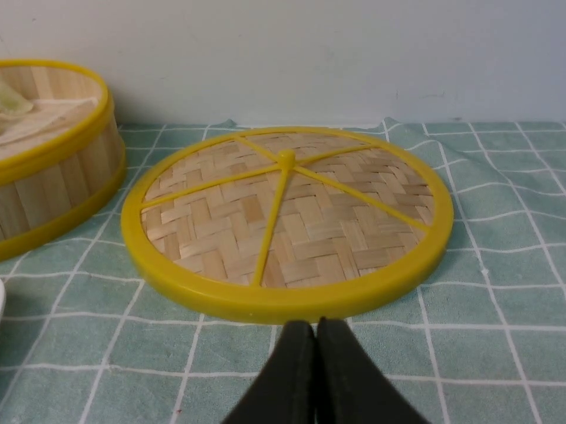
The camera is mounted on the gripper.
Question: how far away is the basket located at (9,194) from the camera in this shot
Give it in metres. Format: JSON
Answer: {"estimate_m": 0.361}

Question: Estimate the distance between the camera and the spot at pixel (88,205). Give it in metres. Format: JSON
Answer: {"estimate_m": 0.409}

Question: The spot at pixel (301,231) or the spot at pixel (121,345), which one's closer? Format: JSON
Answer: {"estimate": "spot at pixel (121,345)"}

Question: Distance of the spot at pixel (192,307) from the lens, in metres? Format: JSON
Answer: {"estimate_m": 0.315}

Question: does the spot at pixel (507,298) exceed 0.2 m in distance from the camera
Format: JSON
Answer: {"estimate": true}

